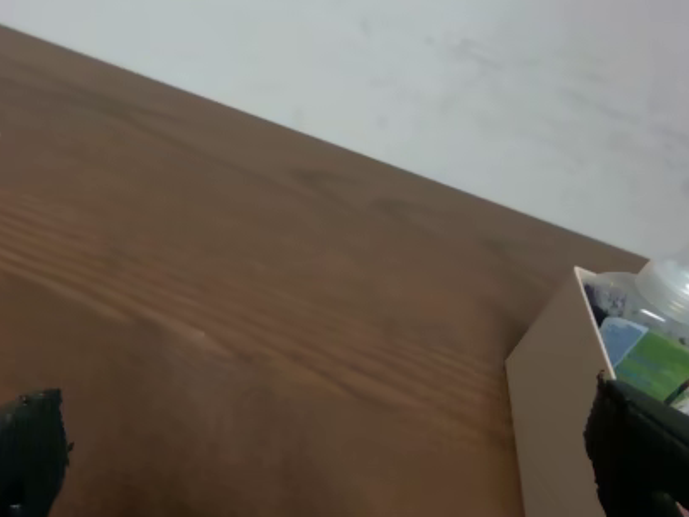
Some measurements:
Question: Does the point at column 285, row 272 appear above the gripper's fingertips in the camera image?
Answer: Yes.

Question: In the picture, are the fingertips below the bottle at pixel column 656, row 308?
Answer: Yes.

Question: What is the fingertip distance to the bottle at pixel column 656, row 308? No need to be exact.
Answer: The bottle at pixel column 656, row 308 is 28 centimeters away.

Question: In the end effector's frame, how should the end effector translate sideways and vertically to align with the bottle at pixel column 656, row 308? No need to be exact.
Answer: It's 19 centimeters to the right and 10 centimeters down in the gripper's frame.

